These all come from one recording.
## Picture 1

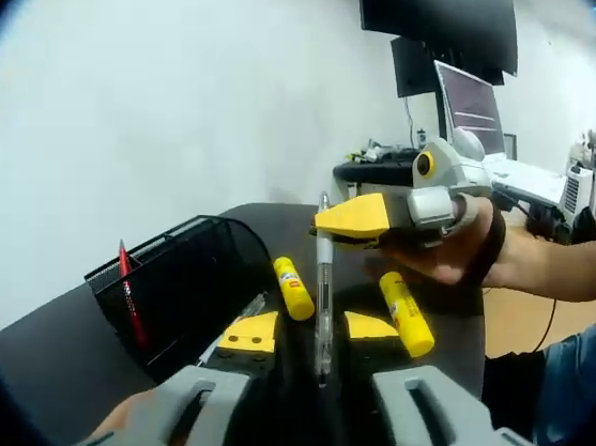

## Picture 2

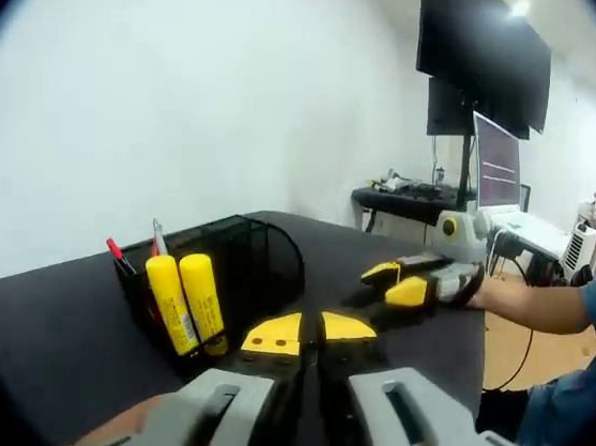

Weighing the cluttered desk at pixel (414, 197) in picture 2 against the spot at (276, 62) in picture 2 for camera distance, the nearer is the spot at (276, 62) in picture 2.
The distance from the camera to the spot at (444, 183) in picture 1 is 0.177 m.
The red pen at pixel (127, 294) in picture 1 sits 0.204 m from the camera.
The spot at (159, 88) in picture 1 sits 0.464 m from the camera.
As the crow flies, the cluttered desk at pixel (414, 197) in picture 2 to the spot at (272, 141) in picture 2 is 0.896 m.
